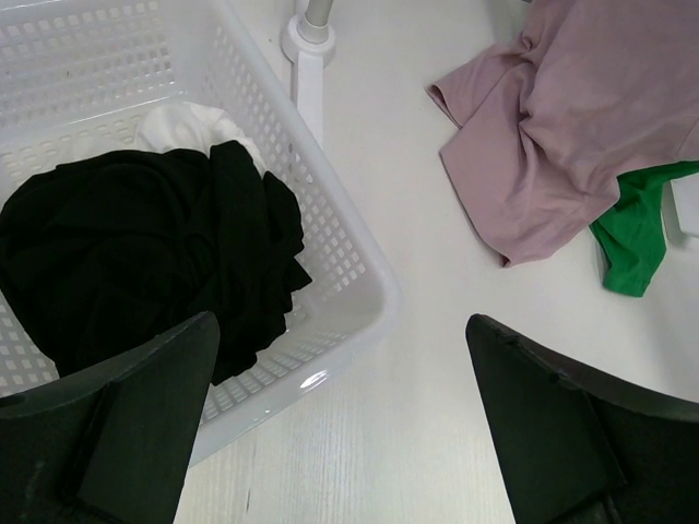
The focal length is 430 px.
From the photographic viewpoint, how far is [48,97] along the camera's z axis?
0.362 metres

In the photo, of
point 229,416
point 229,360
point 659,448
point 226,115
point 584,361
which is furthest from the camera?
point 584,361

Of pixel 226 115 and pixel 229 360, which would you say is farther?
pixel 226 115

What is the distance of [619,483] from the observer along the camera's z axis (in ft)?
0.219

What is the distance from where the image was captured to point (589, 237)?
0.529 meters

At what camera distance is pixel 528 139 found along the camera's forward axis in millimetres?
524

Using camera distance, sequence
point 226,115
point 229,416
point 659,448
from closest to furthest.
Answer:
point 659,448 → point 229,416 → point 226,115

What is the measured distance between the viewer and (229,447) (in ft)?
1.150

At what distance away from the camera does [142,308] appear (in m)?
0.297

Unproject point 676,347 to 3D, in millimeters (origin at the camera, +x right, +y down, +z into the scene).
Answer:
(397, 100, 513)

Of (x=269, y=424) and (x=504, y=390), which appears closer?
(x=504, y=390)

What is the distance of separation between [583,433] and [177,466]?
0.098 m

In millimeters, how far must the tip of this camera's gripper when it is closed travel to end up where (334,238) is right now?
202

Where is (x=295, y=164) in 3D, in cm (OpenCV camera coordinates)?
(-4.5, -8.3, 34.8)

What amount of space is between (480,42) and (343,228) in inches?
16.46

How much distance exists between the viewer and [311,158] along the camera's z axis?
1.101 feet

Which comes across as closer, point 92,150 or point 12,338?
point 12,338

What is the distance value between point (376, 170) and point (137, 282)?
0.275 meters

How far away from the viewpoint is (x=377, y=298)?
0.323m

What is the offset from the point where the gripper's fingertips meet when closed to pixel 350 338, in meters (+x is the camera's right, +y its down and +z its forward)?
(0.001, 0.032, 0.153)

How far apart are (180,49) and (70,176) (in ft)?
0.521

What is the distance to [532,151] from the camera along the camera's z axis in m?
0.517

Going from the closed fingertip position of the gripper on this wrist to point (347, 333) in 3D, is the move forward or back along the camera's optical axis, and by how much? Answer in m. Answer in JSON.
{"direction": "forward", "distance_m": 0.162}

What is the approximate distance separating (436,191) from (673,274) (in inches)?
13.53

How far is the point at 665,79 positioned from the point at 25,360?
58.3cm

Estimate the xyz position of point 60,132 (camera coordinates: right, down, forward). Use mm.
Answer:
(-263, -121, 380)

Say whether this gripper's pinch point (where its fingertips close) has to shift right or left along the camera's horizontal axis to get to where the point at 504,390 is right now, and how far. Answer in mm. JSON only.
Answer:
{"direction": "right", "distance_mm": 43}
